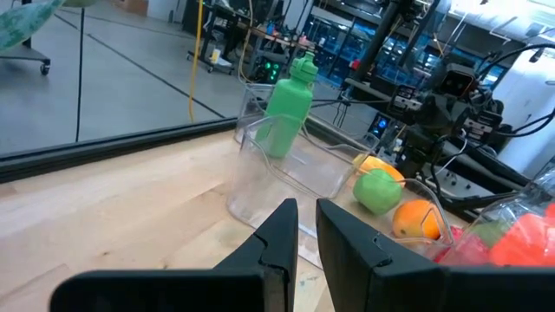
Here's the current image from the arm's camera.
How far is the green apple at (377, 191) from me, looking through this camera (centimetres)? about 47.3 centimeters
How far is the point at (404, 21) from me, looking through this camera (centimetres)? about 113.2 centimeters
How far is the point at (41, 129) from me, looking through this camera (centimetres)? about 160.4 centimeters
